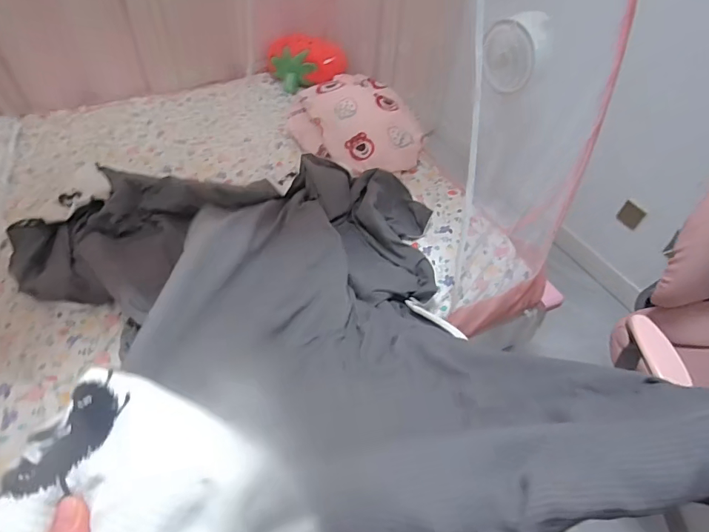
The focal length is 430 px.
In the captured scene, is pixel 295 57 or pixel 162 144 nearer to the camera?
pixel 162 144

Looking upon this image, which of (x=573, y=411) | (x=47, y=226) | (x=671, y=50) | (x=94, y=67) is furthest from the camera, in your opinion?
(x=94, y=67)

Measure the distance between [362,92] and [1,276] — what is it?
51.07 inches

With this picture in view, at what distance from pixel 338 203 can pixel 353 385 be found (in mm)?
755

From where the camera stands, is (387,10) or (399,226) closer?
(399,226)

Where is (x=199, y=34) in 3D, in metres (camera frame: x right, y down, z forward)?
(-0.657, -0.981, 1.766)

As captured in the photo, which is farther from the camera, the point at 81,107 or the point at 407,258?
the point at 81,107

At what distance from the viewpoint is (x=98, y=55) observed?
5.528ft

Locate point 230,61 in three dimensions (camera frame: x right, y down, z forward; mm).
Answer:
(-559, -913, 1875)

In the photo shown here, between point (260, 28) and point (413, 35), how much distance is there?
0.74m

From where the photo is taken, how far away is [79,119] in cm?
169.6

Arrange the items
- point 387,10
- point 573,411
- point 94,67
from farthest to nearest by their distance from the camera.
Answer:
point 387,10 → point 94,67 → point 573,411

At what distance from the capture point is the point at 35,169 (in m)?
1.45

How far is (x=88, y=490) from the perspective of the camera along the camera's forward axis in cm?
22.5

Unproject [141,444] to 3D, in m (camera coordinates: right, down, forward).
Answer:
(-0.125, 0.105, 0.242)

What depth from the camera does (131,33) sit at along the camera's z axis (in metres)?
1.67

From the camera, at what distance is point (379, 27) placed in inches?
81.67

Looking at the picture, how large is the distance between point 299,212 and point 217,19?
1157mm

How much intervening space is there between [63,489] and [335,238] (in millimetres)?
980

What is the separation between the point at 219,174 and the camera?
1.49 meters

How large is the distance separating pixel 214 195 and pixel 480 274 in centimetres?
79.5

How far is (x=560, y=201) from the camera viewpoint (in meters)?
1.08

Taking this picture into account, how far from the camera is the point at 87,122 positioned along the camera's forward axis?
1676 millimetres
